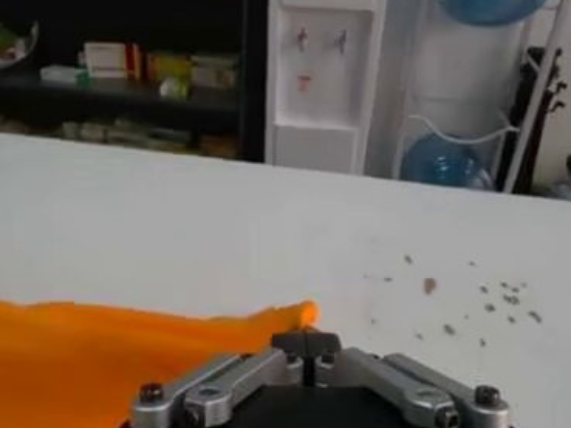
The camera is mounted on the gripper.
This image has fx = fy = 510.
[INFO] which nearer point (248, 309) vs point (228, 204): point (248, 309)
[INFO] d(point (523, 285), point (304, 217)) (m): 0.18
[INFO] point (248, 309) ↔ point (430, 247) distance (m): 0.16
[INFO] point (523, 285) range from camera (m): 0.37
